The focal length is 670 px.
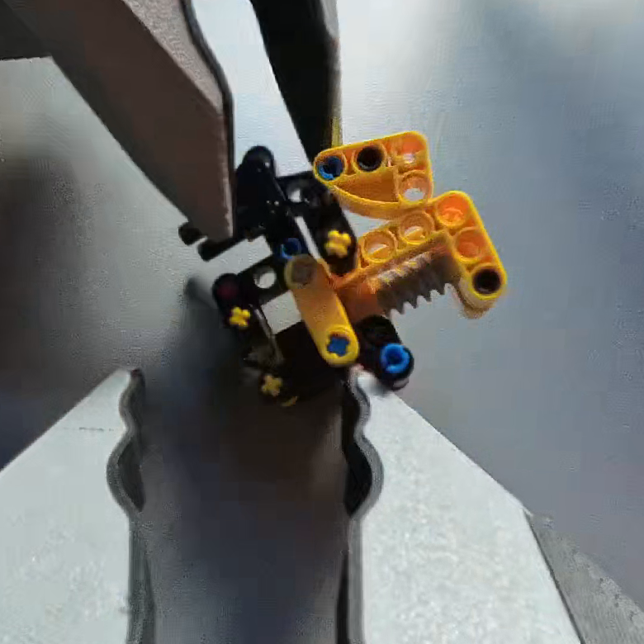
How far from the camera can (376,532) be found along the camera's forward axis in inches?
3.45

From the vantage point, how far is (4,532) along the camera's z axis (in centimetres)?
8.1

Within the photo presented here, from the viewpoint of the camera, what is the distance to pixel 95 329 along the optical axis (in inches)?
6.03

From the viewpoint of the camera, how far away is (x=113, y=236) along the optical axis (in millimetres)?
166

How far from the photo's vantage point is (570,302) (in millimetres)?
219

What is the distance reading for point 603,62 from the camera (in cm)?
27.5
